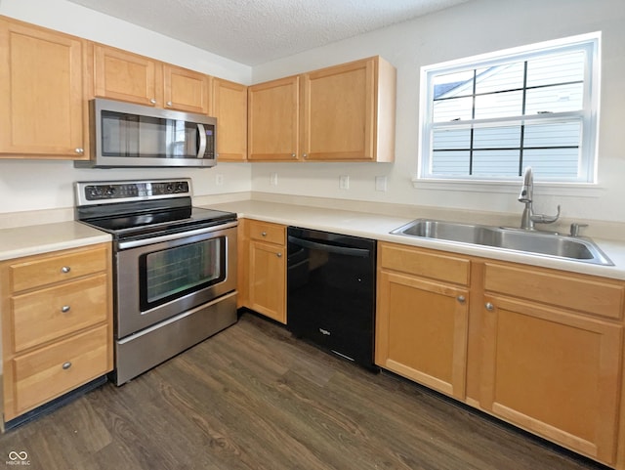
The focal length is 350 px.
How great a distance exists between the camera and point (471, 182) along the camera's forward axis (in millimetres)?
2264

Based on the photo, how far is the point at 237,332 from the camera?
263 centimetres

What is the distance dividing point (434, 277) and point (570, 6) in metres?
1.66

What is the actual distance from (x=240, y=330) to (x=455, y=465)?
1.68 metres

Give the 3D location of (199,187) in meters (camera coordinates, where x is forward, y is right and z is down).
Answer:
(3.12, -1.02, -0.43)

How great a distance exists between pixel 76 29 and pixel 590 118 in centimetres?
317

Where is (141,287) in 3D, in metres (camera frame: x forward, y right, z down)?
(2.03, -1.01, 0.31)

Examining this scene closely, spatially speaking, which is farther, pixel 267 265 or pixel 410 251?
pixel 267 265

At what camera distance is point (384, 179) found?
8.77 ft

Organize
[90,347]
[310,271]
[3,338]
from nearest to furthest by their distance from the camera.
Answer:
[3,338], [90,347], [310,271]

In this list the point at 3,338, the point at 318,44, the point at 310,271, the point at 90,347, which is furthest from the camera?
the point at 318,44

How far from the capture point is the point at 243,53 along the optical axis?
10.2ft

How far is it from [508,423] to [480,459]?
288 mm

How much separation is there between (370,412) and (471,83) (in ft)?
7.15

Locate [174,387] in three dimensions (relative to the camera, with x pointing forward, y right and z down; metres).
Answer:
(1.98, -0.79, 0.87)

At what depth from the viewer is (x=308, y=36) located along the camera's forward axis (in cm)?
274

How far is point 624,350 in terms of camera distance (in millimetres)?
1345

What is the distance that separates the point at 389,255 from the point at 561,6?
1.67 m

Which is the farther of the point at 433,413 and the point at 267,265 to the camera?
the point at 267,265

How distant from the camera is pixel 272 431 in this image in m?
1.68

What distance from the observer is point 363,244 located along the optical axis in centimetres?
204

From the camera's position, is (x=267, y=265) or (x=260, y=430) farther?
(x=267, y=265)

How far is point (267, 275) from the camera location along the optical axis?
2648 millimetres
